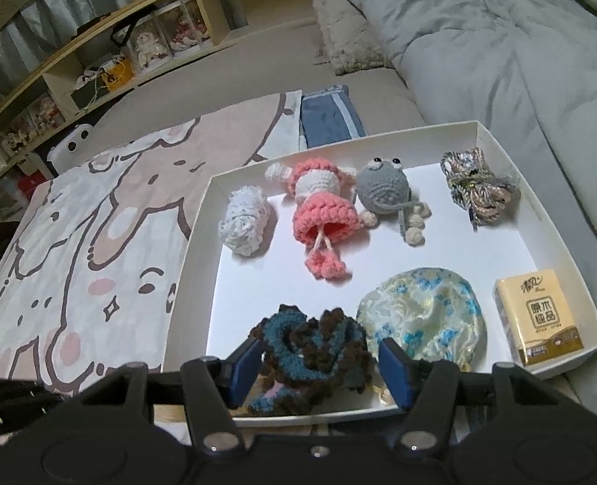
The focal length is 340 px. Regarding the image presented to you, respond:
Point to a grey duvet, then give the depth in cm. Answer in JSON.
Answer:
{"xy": [519, 37], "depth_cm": 30.9}

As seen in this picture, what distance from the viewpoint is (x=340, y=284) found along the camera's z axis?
0.29 m

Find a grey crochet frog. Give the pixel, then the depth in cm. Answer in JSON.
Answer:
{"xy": [381, 188], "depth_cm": 29.8}

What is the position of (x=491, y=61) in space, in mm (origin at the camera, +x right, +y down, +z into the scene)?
(237, -234, 330)

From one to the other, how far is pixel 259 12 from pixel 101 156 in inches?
34.27

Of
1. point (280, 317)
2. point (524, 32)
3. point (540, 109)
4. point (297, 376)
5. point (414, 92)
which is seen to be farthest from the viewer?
point (414, 92)

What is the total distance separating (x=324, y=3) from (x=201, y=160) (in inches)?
21.09

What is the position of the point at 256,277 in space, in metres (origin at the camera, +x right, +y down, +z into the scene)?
(-0.041, 0.033, 0.326)

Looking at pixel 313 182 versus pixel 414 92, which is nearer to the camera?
pixel 313 182

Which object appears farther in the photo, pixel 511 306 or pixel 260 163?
pixel 260 163

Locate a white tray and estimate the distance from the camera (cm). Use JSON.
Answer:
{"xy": [192, 264], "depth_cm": 31.4}

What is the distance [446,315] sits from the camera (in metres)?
0.21

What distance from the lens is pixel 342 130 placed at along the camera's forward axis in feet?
1.52

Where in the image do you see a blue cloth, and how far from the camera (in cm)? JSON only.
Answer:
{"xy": [328, 116], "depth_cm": 48.9}

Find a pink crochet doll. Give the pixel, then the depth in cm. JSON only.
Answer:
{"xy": [322, 214], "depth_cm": 29.0}

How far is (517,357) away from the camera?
0.614 feet

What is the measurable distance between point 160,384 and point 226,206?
320 mm

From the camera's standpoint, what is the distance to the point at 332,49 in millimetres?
656

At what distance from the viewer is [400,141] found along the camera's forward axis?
1.130 ft

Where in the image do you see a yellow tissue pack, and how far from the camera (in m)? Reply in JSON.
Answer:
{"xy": [540, 316], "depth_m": 0.190}

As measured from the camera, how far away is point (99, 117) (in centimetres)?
112.2

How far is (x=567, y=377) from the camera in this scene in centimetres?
18.3

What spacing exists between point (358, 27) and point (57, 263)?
74.5cm
